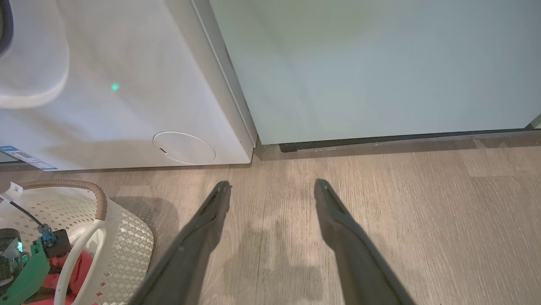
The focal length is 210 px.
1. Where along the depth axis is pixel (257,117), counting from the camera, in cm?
roughly 29.7 centimetres
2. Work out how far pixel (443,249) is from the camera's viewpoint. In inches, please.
roughly 11.7 inches
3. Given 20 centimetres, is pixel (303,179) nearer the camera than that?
no
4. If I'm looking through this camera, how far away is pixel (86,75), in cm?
roughly 24.0 centimetres
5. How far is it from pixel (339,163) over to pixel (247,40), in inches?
roughly 11.5 inches
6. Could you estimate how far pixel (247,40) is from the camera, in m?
roughly 0.201 metres
